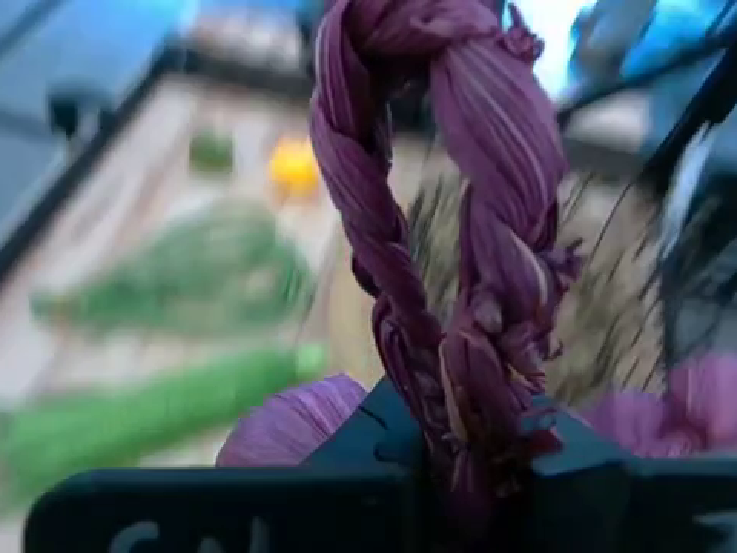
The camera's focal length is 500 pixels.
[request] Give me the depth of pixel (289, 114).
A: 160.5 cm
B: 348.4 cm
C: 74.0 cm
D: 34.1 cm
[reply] C
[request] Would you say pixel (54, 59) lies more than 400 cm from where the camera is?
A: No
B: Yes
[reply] A
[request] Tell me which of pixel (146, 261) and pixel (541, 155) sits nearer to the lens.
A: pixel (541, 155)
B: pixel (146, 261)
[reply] A
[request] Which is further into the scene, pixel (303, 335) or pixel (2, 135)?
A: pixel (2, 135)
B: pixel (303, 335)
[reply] A
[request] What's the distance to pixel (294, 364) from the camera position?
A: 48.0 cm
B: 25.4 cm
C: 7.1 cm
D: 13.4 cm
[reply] A
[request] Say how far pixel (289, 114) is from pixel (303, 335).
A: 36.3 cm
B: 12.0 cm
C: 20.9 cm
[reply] A
